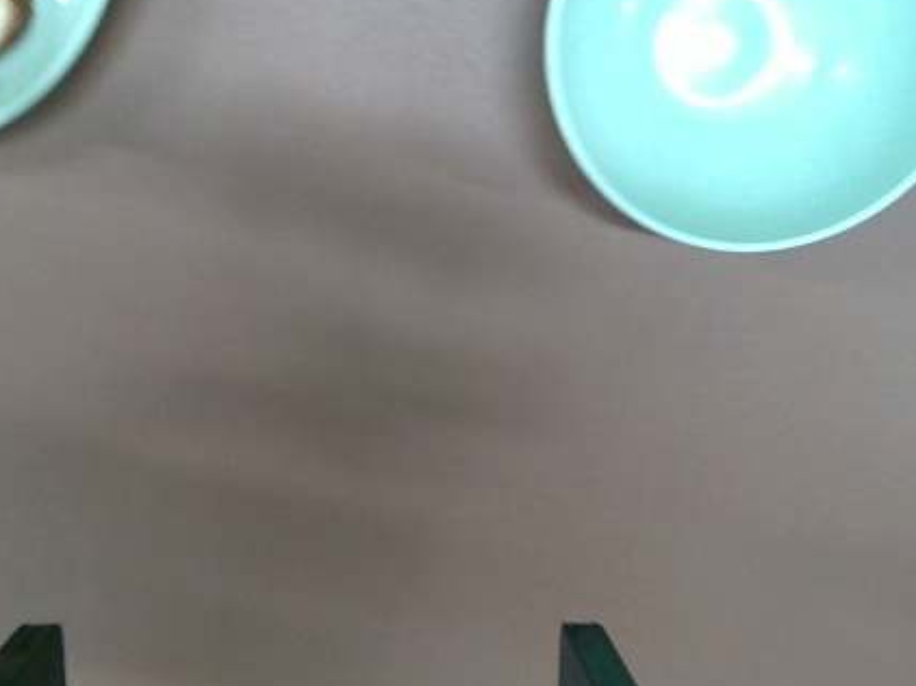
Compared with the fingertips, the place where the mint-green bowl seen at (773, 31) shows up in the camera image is higher.
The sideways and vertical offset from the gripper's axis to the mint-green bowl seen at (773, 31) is 15.4 centimeters to the right and 15.4 centimeters up.
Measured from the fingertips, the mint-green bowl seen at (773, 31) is 26.2 centimeters away.
